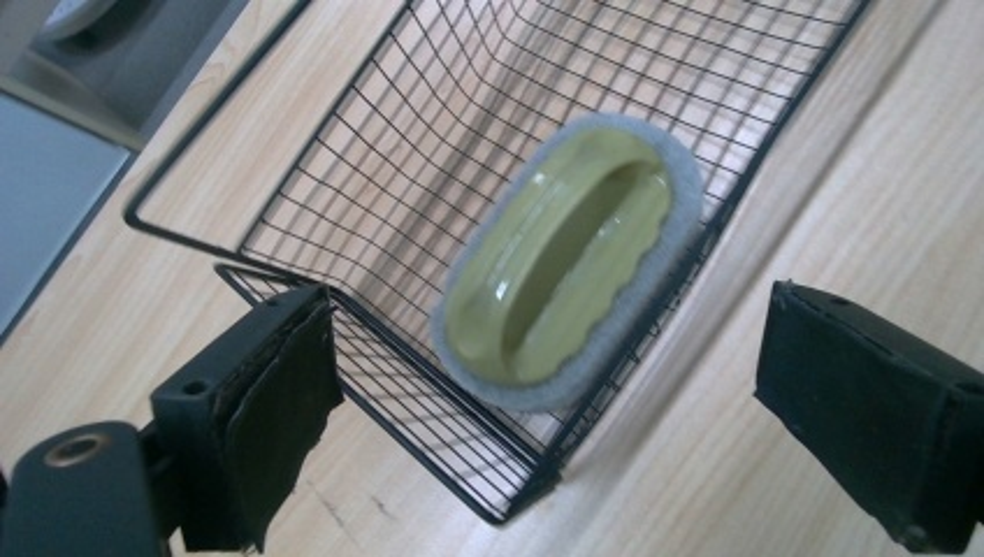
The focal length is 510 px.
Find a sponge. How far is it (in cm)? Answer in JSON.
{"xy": [562, 268], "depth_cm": 18.8}
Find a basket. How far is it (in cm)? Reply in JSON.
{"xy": [483, 70], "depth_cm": 27.2}
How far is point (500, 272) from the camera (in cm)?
18.3
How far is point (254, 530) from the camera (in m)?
0.065
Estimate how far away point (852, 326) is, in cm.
7.3
